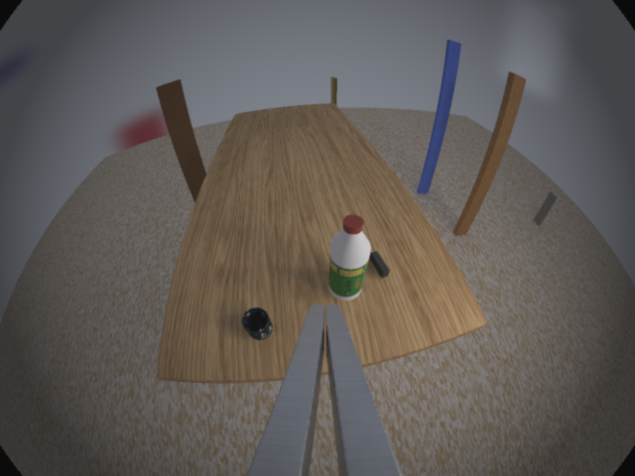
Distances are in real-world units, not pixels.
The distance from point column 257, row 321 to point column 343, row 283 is 178 mm.
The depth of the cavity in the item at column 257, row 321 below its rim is 36 mm.
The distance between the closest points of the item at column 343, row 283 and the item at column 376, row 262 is 46 mm.
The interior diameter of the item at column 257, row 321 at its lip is 44 mm.
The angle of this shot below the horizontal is 47 degrees.
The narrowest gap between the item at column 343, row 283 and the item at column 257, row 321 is 130 mm.
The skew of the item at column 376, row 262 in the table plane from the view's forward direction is 18 degrees.
